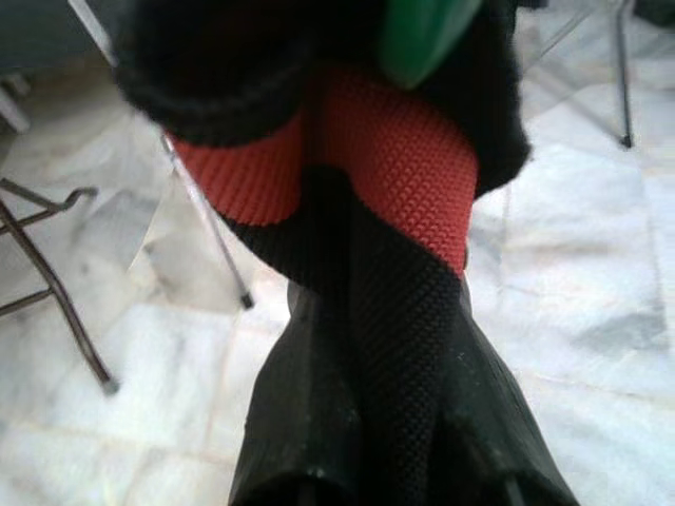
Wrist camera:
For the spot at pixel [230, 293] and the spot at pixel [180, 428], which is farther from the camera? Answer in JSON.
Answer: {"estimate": "spot at pixel [230, 293]"}
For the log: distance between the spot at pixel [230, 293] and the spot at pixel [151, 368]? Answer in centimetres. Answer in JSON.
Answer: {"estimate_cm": 21.7}
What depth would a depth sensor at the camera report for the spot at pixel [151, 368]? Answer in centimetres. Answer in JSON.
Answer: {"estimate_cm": 84.7}
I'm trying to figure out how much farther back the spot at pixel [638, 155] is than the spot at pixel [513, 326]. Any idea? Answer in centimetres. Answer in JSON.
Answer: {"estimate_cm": 22.4}
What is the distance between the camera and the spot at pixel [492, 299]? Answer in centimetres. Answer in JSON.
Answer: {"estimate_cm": 86.5}
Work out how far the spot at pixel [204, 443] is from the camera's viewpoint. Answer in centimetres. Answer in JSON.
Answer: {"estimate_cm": 76.1}
